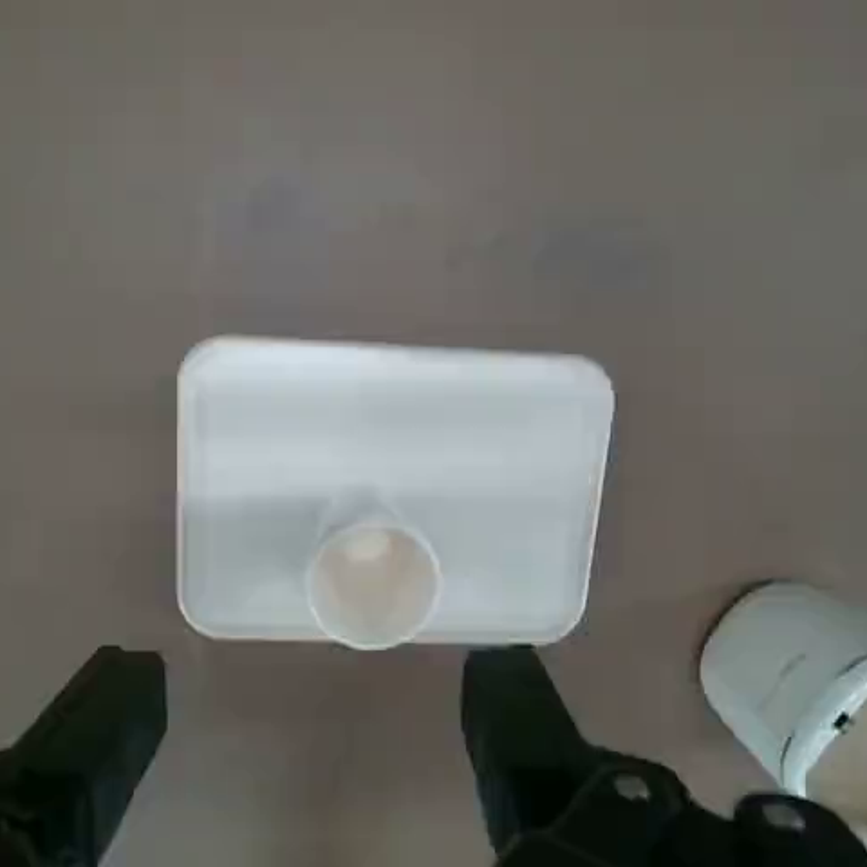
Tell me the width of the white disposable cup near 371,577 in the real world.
0.093 m, roughly.
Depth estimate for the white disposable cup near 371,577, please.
Depth: 0.510 m.
